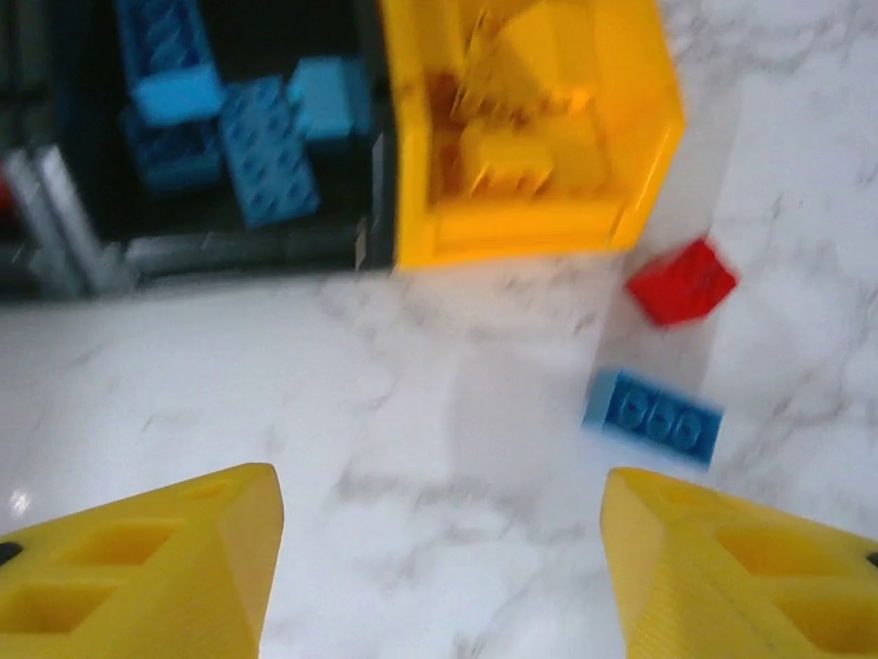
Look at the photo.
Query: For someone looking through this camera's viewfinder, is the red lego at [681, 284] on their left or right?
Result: Right
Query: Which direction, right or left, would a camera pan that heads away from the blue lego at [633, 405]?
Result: Left
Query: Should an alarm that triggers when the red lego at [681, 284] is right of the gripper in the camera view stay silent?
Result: No
